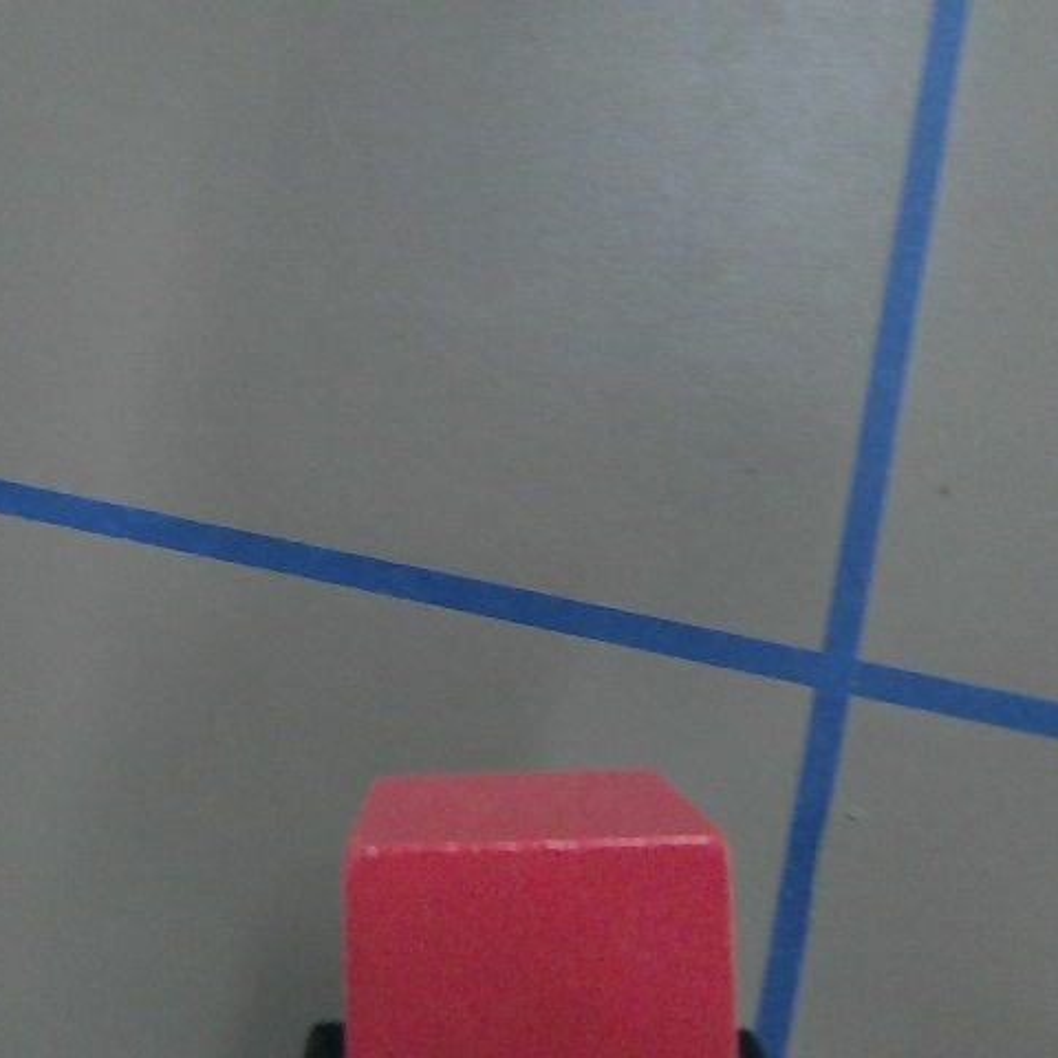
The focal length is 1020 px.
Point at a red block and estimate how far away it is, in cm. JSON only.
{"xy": [541, 915], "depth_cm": 13.3}
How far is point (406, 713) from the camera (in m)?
0.294
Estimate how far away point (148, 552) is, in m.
0.301
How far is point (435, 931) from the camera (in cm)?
13.2
